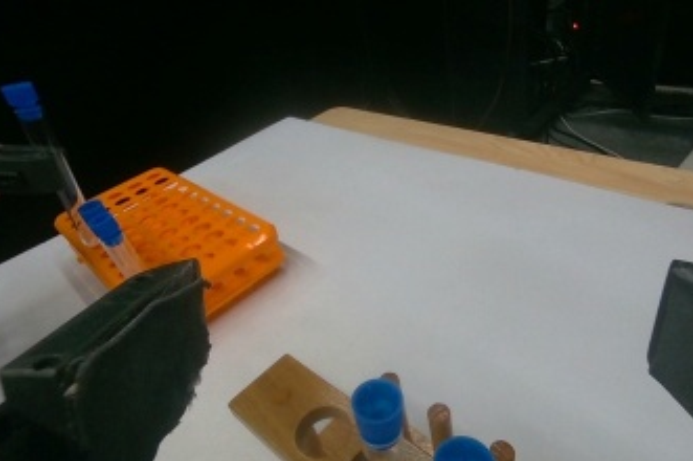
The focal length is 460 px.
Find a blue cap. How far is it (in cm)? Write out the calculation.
Pixel: (375, 403)
Endpoints: (377, 380), (377, 447)
Apparent size = 447 - 380 = 67 px
Physical size ≈ 2.0 cm
Distance from the camera = focal length * physical size / apparent size = 460 * 2.0 / 67 = 13.7 cm
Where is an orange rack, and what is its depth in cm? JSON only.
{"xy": [183, 225], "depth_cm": 41.4}
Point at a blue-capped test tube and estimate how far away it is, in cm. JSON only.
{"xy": [19, 93], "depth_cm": 27.2}
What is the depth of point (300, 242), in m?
0.440
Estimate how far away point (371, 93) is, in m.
1.758
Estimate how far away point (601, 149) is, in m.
1.680
